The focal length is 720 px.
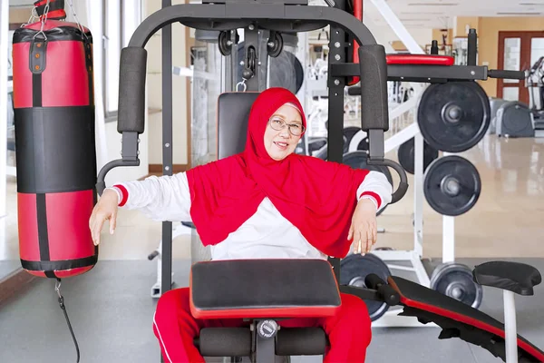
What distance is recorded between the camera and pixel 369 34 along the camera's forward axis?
1778 millimetres

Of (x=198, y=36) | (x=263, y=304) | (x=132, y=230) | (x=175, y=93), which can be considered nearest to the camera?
(x=263, y=304)

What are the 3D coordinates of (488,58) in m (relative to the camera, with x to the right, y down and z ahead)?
(5.35, -3.04, 17.84)

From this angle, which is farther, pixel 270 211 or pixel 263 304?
pixel 270 211

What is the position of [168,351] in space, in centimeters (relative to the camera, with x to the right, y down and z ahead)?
(-23, 37, 158)

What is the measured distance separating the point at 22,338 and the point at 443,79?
6.49 ft

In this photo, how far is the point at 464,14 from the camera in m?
16.9

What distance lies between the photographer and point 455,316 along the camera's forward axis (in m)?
2.31

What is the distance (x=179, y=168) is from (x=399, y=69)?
5.23m

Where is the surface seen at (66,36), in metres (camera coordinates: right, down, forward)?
(-0.59, -0.41, 2.07)

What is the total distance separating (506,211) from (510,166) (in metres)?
2.79

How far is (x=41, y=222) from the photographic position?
215 cm

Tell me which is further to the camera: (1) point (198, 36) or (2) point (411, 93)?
(2) point (411, 93)

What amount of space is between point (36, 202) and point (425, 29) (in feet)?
74.0

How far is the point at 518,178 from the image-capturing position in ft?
24.4

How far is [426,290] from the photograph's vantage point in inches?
95.3

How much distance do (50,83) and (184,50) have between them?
5.26 m

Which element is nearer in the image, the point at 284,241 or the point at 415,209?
the point at 284,241

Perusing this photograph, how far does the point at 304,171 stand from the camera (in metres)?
2.00

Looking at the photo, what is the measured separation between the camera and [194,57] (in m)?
3.25

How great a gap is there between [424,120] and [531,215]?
2672 millimetres

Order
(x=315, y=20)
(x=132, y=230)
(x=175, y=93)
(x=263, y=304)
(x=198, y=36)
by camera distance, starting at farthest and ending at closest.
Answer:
(x=175, y=93), (x=132, y=230), (x=198, y=36), (x=315, y=20), (x=263, y=304)

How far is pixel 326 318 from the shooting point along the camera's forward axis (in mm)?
1672
